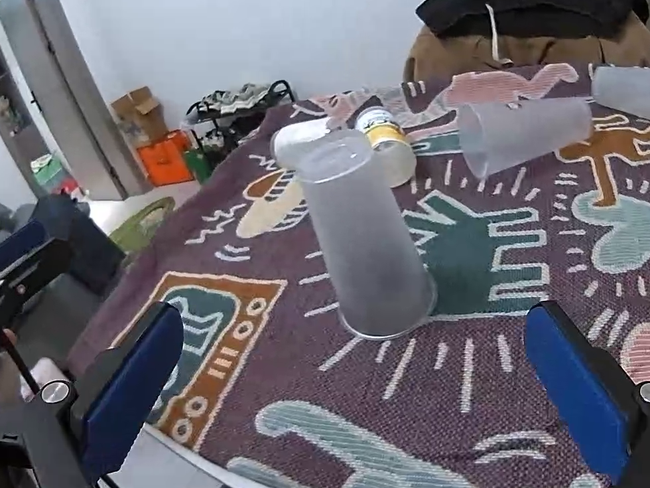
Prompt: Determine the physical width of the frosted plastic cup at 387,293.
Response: 6.1cm

